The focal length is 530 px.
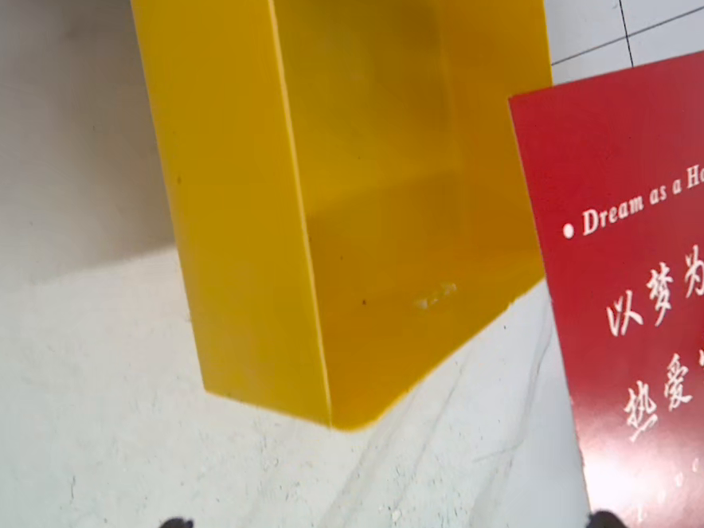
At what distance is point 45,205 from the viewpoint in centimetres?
19.9

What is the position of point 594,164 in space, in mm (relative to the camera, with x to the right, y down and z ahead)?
(61, -23, 131)

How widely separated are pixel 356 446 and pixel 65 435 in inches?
6.30

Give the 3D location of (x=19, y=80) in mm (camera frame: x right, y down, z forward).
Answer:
(-120, -63, 195)

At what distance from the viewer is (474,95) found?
0.280 metres

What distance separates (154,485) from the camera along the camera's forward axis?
0.219 metres

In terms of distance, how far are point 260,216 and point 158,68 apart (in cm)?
5.1

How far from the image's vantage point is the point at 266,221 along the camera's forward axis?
13.4 centimetres

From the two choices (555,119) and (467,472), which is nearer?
(555,119)

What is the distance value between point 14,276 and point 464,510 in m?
0.325

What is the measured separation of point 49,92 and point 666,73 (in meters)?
0.210

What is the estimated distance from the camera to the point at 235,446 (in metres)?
0.249

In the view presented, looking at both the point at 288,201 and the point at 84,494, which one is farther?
the point at 84,494

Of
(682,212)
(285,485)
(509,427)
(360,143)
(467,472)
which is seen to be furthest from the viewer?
(509,427)

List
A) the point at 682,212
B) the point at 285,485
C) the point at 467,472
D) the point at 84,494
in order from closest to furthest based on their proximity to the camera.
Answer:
the point at 682,212 → the point at 84,494 → the point at 285,485 → the point at 467,472

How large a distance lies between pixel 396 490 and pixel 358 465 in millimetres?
40

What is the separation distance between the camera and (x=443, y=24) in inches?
10.89

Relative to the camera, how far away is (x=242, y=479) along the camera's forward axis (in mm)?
250

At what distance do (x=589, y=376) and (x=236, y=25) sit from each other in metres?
0.117

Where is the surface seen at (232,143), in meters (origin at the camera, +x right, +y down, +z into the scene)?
(-0.030, -0.029, 0.136)

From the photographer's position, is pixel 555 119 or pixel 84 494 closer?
pixel 555 119

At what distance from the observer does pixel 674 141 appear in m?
0.144

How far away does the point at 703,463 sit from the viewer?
0.156 m
